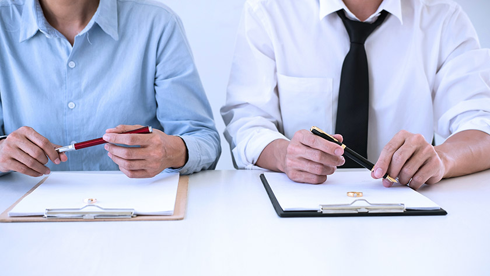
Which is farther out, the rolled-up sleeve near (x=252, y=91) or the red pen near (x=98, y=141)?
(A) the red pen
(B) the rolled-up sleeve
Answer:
B
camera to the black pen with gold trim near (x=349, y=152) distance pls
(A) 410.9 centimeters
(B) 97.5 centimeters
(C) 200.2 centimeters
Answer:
B
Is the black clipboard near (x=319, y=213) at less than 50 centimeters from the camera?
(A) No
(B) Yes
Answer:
A
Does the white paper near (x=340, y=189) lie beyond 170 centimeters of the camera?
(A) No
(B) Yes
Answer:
A
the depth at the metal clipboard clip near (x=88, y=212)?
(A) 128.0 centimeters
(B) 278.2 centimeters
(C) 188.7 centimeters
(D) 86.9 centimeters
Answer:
D
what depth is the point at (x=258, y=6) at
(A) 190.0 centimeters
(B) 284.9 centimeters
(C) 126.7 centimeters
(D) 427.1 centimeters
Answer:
C
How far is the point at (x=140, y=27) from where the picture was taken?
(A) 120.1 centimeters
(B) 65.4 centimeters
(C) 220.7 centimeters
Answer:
A
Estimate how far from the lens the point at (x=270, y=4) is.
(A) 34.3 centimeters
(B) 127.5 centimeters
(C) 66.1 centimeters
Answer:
B
